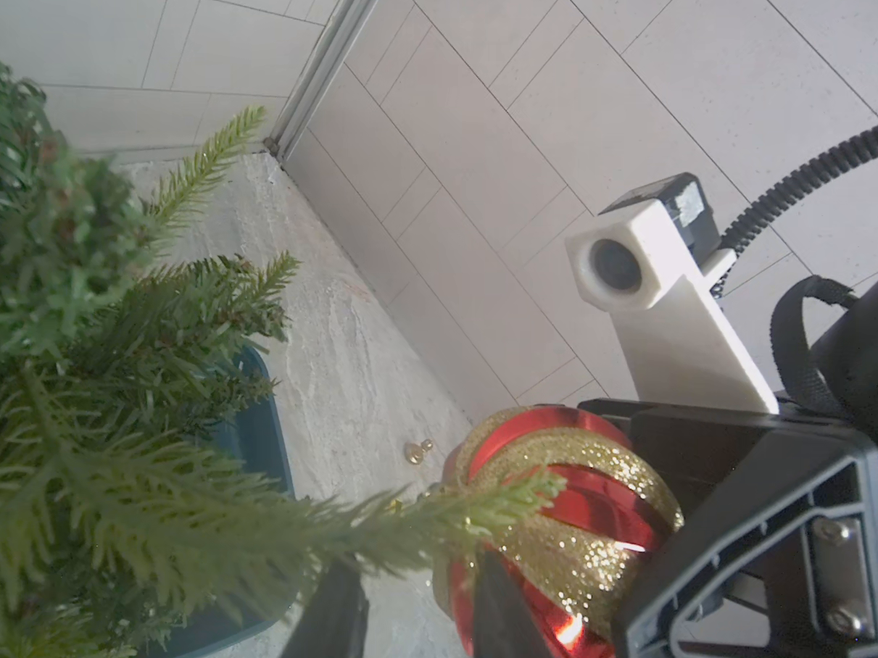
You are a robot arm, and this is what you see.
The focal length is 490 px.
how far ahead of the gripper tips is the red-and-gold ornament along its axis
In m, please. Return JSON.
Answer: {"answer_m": 0.018}
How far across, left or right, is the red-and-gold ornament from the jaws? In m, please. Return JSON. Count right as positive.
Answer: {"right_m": 0.039}
